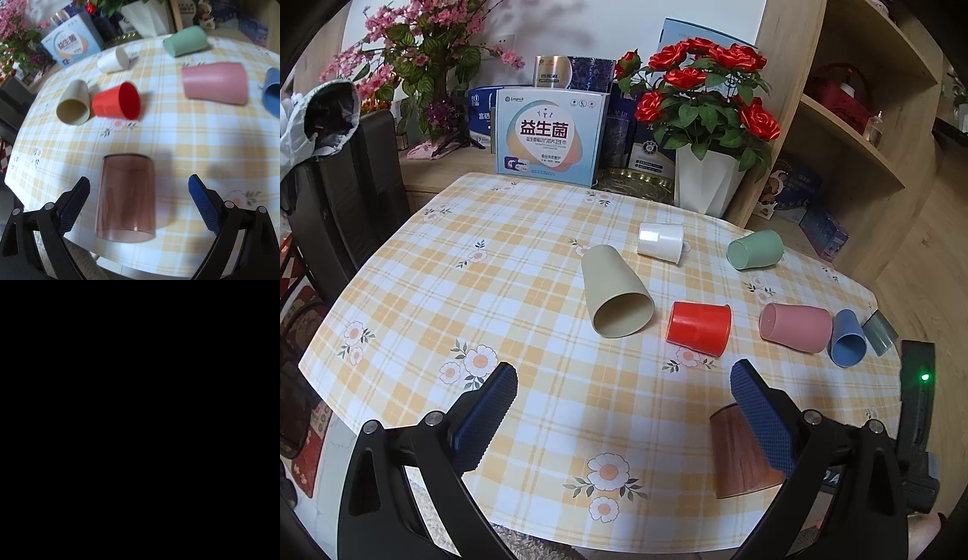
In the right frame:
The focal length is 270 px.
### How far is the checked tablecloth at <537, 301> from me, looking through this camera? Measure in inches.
The checked tablecloth at <537, 301> sits about 12.7 inches away.

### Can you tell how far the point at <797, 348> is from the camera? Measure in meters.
It's roughly 0.326 meters from the lens.

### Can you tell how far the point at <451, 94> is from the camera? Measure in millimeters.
It's about 602 millimeters away.

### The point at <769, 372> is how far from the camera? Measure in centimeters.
Depth: 31.0 centimeters.

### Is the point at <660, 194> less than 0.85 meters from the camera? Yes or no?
yes

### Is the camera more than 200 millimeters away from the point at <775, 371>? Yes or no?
yes

